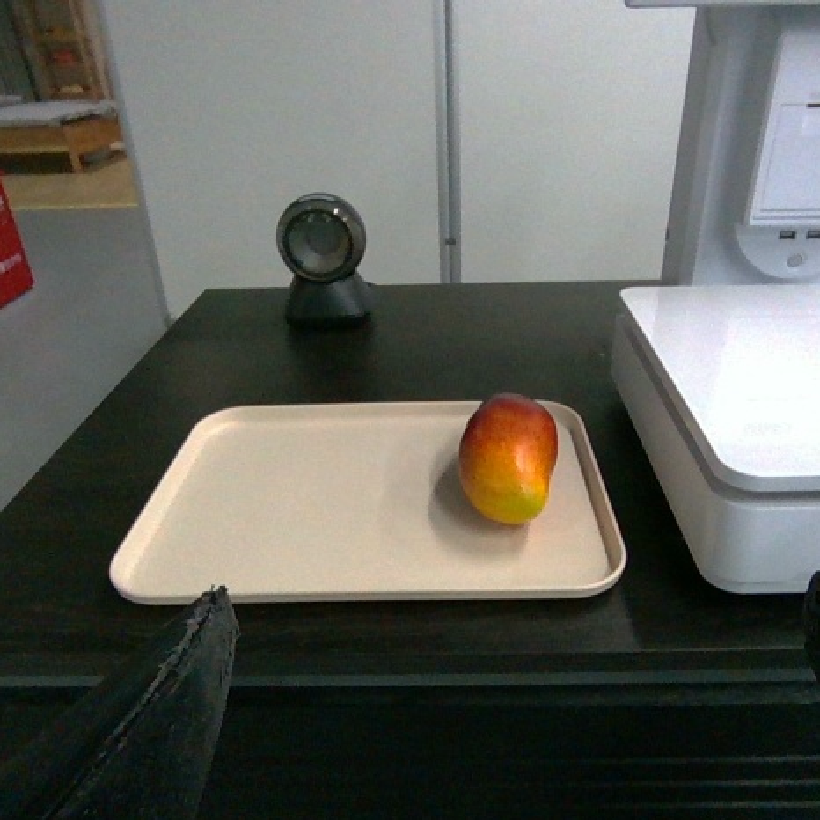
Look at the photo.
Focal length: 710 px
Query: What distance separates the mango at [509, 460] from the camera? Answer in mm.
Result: 428 mm
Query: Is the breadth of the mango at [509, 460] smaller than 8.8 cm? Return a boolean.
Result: True
